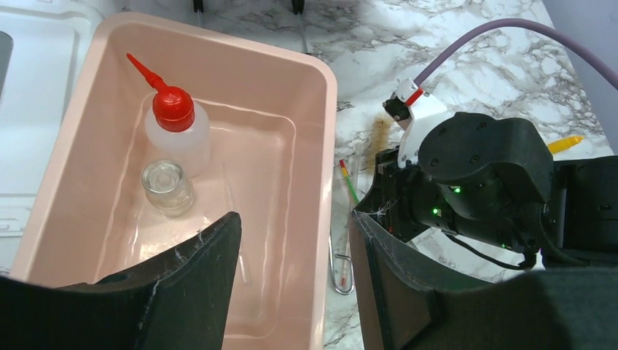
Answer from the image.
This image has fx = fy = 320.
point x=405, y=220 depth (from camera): 12.8 inches
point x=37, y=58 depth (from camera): 14.2 inches
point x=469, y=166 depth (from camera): 7.8 inches
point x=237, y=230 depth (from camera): 5.4 inches
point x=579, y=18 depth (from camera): 26.9 inches
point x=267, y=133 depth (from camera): 16.7 inches
